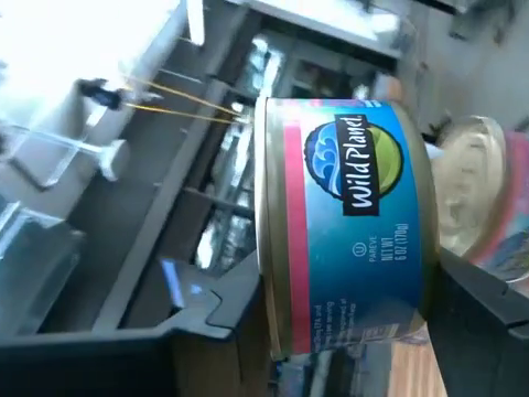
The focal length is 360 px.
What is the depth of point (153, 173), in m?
3.469
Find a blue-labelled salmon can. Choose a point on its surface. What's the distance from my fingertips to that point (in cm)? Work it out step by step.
Where the fingertips would meet: at (353, 260), depth: about 10.9 cm
Blue-labelled salmon can: at (347, 208), depth: about 8.3 cm
Forward = object depth - fingertip depth = 8.3 - 10.9 = -2.6 cm
Right of the fingertips: about -0.4 cm
Down from the fingertips: about -1.6 cm
Total distance = sqrt(forward^2 + right^2 + down^2) = sqrt((-2.6)^2 + (-0.4)^2 + (-1.6)^2) = 3.1 cm
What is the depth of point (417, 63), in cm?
463.0
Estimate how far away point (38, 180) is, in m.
2.750
